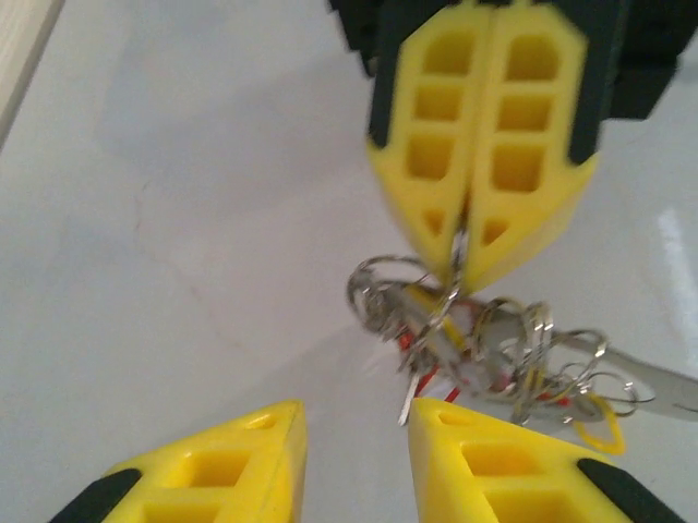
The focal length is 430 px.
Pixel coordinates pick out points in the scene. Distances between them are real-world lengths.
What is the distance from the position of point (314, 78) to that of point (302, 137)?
2.53 inches

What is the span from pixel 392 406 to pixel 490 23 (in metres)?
0.222

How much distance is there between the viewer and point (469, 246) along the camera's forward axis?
0.097 m

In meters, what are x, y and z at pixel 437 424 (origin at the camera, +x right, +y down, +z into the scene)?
(0.016, 0.029, 0.077)

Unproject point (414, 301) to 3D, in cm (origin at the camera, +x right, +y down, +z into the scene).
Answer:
(1.8, 1.1, 12.1)

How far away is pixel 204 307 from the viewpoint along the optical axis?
33.1 cm

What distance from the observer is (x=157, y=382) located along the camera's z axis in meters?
0.319

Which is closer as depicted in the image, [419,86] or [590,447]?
[419,86]

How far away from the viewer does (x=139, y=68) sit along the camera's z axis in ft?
1.550

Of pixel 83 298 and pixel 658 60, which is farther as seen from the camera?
pixel 83 298

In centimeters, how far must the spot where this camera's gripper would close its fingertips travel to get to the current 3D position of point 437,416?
2.1

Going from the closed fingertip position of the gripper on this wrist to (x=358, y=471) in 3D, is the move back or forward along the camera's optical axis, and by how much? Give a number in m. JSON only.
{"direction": "forward", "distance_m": 0.164}

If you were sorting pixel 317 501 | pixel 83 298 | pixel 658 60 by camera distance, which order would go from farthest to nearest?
pixel 83 298, pixel 317 501, pixel 658 60

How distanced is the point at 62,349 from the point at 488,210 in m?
0.388

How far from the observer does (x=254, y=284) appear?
326 millimetres

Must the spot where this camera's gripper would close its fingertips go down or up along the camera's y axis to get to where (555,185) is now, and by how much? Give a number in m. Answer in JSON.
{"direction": "up", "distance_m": 0.051}

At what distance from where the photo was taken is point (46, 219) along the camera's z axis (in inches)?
16.73

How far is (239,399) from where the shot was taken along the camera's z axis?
29.6cm

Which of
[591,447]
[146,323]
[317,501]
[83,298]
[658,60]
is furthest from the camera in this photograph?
[83,298]

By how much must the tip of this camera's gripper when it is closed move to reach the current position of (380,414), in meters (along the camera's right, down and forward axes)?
(0.017, 0.060, 0.172)

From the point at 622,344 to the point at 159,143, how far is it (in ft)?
1.364

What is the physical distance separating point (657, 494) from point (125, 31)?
0.648m

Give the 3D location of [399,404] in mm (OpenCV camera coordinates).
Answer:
(31, 89, 264)

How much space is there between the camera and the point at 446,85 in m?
0.099

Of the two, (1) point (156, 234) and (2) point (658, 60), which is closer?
(2) point (658, 60)

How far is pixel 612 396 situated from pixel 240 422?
229 mm

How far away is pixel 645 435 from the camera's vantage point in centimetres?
22.3
